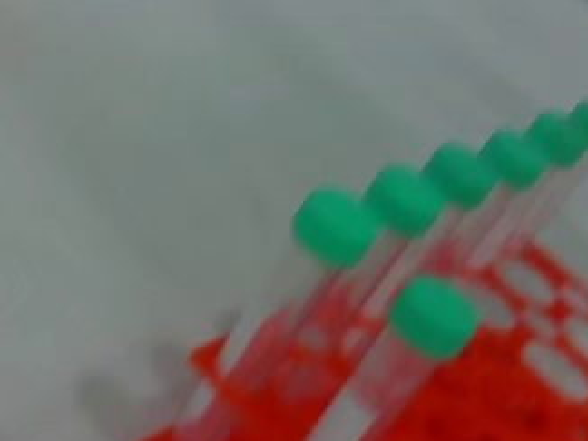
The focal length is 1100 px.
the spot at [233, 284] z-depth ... 442 mm.
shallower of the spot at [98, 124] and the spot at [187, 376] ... The spot at [187, 376].
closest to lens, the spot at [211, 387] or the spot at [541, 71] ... The spot at [211, 387].
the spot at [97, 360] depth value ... 373 mm.
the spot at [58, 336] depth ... 373 mm.
